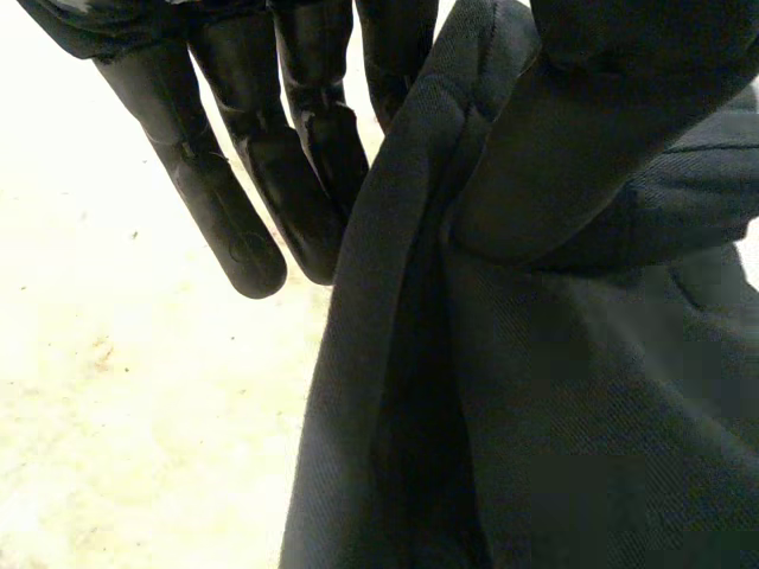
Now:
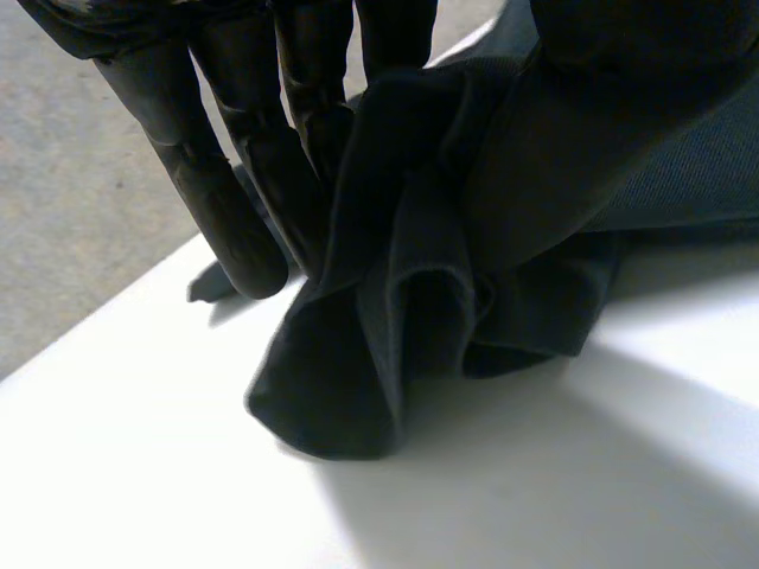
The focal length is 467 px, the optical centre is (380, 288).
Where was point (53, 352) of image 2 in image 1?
out of view
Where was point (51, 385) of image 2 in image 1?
out of view
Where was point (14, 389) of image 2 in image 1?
out of view
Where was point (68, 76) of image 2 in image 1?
[269, 416]
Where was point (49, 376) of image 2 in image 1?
out of view
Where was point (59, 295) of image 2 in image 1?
out of view
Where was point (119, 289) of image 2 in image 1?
out of view
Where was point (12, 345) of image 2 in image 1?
out of view
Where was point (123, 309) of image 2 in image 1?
out of view
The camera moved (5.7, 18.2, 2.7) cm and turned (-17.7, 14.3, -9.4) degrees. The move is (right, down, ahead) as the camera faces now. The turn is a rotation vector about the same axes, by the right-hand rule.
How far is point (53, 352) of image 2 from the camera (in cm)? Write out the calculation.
In image 1: out of view, so can't triangulate
Depth by eye ≈ 52.0 cm
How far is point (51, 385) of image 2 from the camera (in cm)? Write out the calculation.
In image 1: out of view, so can't triangulate
Depth by eye ≈ 44.9 cm
